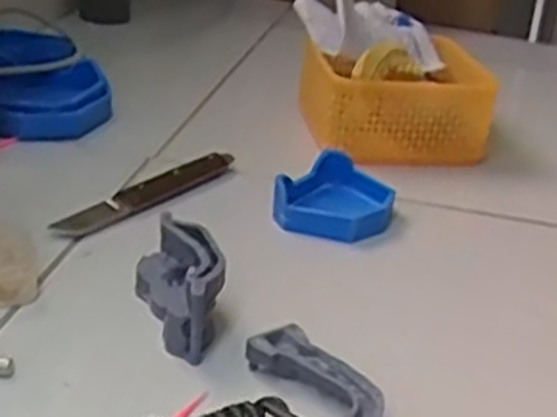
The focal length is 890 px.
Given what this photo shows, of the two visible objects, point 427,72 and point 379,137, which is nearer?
point 379,137

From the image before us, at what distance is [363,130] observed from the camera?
0.634 metres

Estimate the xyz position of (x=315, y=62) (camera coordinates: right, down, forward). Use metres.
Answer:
(0.028, -0.106, 0.652)

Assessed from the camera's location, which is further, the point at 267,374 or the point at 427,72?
the point at 427,72

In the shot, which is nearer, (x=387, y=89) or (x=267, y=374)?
(x=267, y=374)

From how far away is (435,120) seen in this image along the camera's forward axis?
63.9cm

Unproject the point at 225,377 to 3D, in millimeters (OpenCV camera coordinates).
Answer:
(-24, 78, 416)

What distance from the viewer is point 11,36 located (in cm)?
71.4

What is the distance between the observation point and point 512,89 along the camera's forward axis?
1019 millimetres

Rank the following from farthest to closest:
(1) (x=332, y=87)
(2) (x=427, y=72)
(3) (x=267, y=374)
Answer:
(2) (x=427, y=72) → (1) (x=332, y=87) → (3) (x=267, y=374)

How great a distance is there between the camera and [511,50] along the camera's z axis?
1003 millimetres

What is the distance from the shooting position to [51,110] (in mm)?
619

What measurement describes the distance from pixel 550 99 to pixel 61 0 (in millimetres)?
547

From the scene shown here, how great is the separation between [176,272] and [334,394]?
0.366 ft

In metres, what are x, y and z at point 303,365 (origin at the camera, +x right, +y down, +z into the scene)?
(0.012, 0.071, 0.405)

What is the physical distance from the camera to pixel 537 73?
38.84 inches

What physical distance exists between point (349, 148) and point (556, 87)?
1.506ft

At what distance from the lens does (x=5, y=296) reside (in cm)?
45.0

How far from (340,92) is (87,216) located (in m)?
0.195

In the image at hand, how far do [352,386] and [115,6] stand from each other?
0.588 metres

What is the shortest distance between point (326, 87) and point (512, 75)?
45.7 centimetres

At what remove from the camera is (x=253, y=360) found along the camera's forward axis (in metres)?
0.412

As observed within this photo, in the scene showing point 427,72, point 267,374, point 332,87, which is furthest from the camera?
point 427,72
